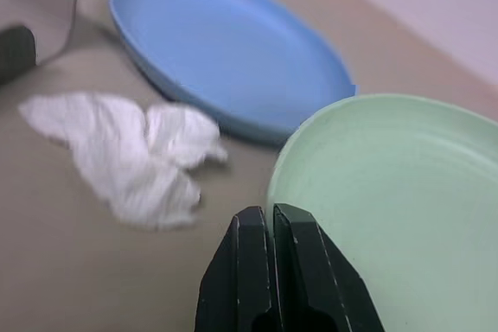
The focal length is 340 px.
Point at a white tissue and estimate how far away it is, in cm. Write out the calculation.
Pixel: (131, 155)
Endpoints: (112, 209), (127, 99)
Size in pixels = sqrt((127 - 112)^2 + (209 - 99)^2) = 111 px
Real size: about 4.8 cm
Depth = focal length * real size / size in pixels = 340 * 4.8 / 111 = 14.7 cm
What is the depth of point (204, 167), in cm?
18.5
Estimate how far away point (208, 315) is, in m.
0.06
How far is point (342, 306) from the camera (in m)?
0.06
